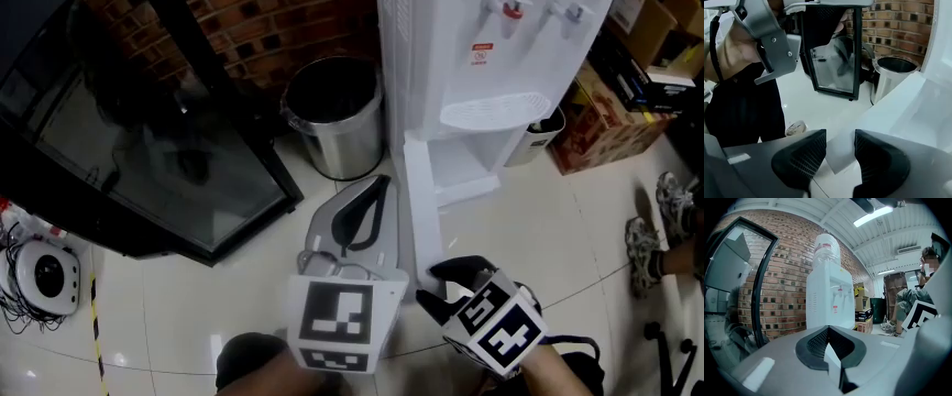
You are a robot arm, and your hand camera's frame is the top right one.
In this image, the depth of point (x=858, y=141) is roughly 104 millimetres.
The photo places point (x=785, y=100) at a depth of 818 millimetres.
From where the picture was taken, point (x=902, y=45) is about 400 millimetres away.
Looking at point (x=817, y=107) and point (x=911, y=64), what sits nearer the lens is point (x=911, y=64).
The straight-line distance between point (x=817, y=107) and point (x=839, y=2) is 658 millimetres.
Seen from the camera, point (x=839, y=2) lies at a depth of 60 millimetres.
